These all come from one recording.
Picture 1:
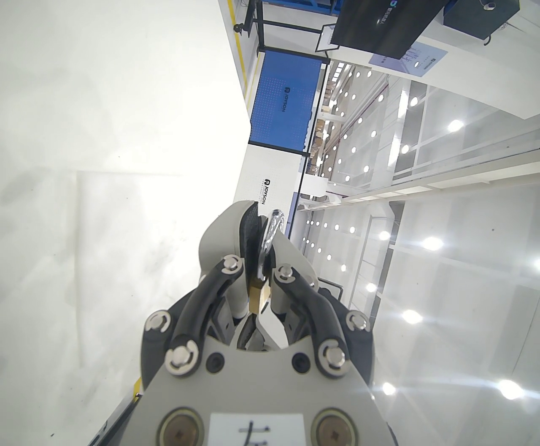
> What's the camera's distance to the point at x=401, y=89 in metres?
6.0
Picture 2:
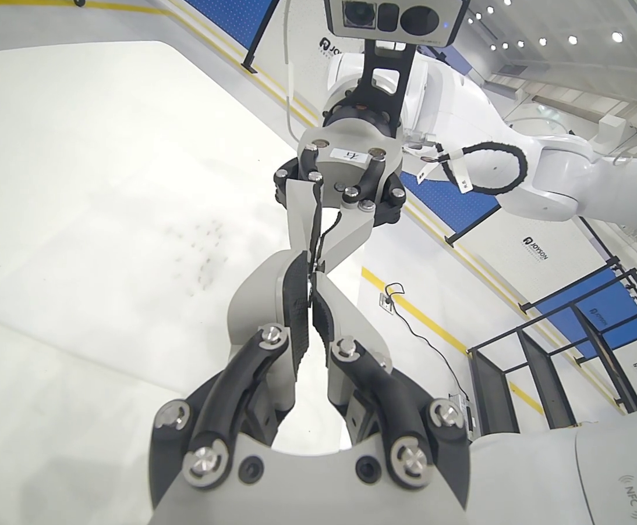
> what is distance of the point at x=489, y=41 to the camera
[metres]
5.1
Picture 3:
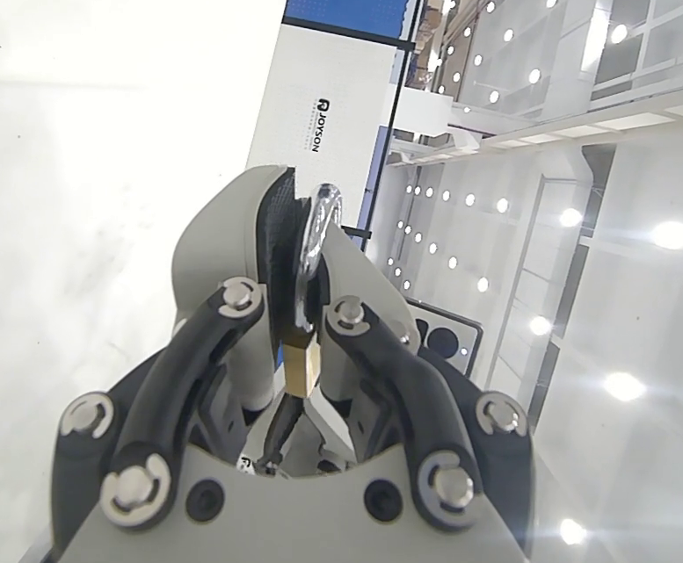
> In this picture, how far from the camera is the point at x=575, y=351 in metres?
6.9
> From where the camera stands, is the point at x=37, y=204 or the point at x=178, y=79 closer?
point at x=37, y=204
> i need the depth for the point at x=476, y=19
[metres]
7.4
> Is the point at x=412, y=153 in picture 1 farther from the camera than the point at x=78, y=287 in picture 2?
Yes
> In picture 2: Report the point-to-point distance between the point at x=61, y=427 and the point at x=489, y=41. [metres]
7.3
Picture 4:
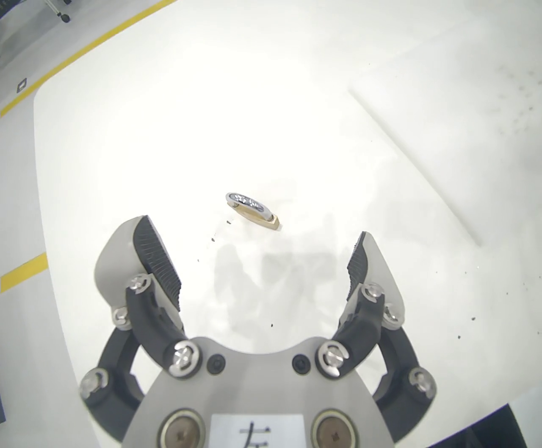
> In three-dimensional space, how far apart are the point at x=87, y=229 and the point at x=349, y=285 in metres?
0.3
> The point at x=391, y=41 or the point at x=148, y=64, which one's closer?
point at x=391, y=41
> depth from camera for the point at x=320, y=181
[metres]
0.2
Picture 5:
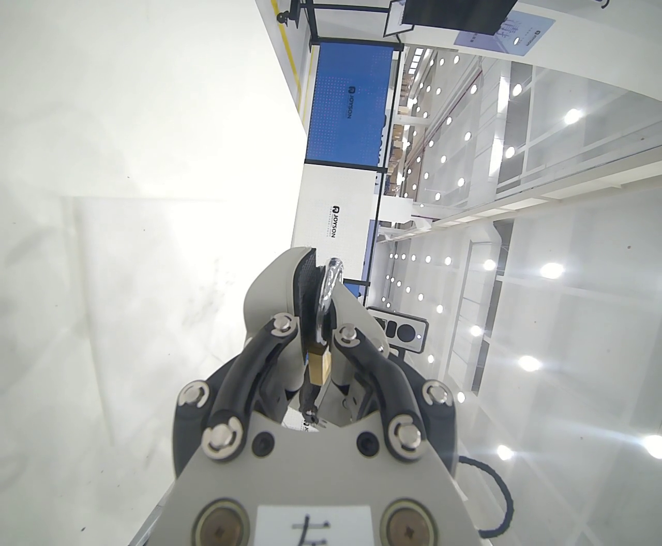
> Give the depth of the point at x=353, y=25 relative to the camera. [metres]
2.6
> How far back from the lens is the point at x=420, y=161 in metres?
7.9
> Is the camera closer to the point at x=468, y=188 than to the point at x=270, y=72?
No
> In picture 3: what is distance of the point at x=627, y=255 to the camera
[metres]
6.3
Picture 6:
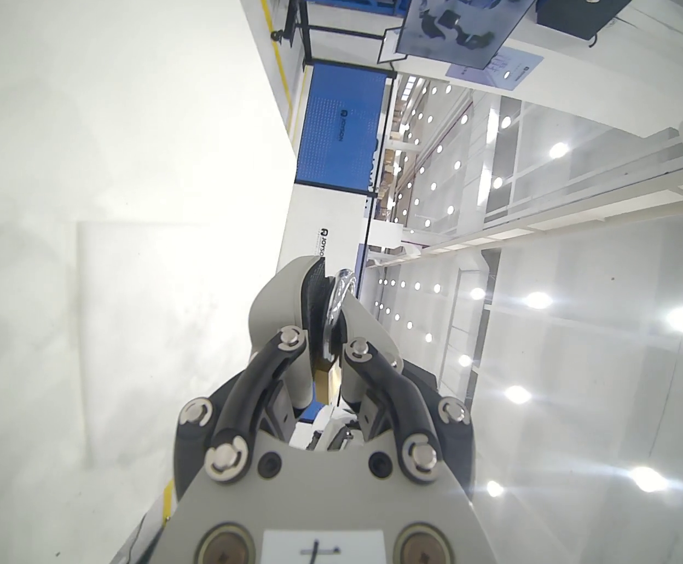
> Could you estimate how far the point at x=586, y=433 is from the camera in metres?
4.6
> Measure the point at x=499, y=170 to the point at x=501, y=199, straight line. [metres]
0.8
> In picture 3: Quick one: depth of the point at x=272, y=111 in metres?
3.0
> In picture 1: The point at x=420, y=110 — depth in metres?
5.6
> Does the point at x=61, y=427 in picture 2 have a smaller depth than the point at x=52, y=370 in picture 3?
Yes
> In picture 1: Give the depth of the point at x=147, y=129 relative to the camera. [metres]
0.2
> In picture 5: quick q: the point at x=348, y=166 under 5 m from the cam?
Yes
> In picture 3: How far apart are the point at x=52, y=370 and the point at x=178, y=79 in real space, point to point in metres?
0.2
